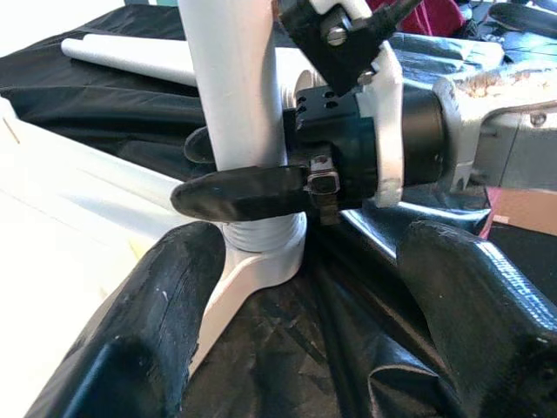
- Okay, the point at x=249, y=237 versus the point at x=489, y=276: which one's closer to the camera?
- The point at x=489, y=276.
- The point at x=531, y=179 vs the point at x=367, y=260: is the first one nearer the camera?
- Yes.
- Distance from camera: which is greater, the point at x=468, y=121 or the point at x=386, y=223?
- The point at x=386, y=223.
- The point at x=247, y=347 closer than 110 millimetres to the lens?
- No.
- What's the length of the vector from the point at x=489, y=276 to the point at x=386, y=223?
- 167 millimetres.
